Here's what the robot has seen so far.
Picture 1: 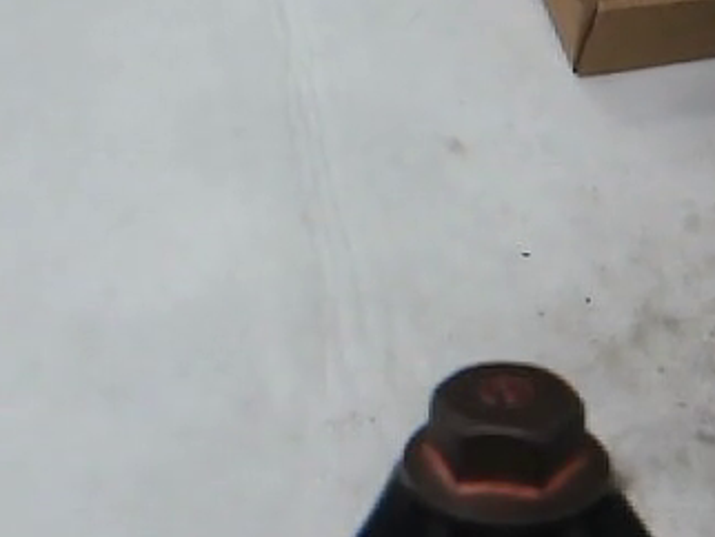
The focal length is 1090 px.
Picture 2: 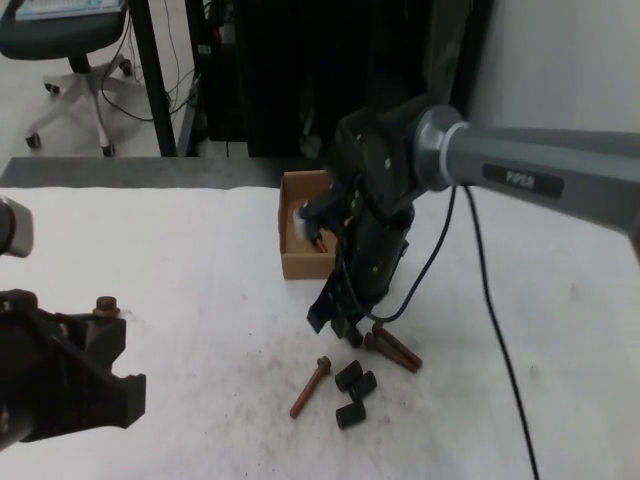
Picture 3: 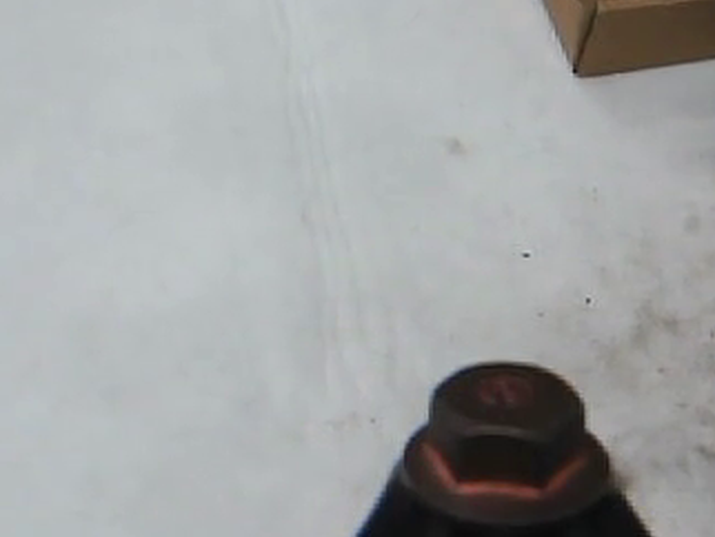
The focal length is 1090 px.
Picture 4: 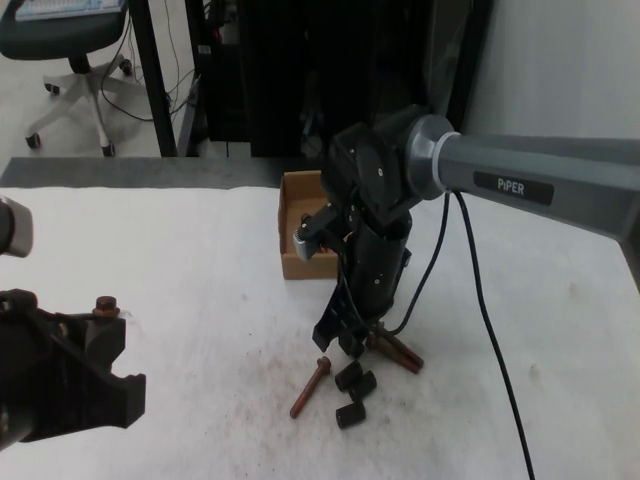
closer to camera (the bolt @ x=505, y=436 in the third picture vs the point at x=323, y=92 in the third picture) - The bolt @ x=505, y=436 in the third picture.
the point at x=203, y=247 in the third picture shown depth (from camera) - 390 millimetres.
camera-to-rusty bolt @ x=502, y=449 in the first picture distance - 98 millimetres.
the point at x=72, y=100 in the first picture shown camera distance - 422 millimetres.
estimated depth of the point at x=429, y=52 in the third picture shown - 442 millimetres.
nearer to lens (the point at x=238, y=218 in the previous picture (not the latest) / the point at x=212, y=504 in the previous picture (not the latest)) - The point at x=212, y=504 in the previous picture (not the latest).
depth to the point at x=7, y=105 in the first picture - 420 millimetres.
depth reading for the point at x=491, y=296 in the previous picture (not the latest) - 382 millimetres.
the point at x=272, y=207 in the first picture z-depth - 399 millimetres.
